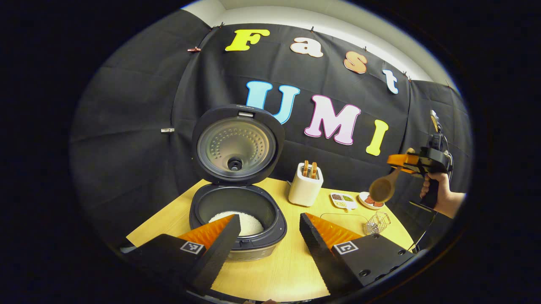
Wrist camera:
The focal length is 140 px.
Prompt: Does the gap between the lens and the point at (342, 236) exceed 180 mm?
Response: no

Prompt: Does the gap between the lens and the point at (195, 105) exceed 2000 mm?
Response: no

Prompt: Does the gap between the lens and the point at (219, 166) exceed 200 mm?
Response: yes

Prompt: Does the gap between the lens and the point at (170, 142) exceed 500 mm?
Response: yes

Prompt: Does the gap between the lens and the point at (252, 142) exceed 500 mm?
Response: no

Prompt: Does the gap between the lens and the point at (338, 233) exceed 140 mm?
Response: no

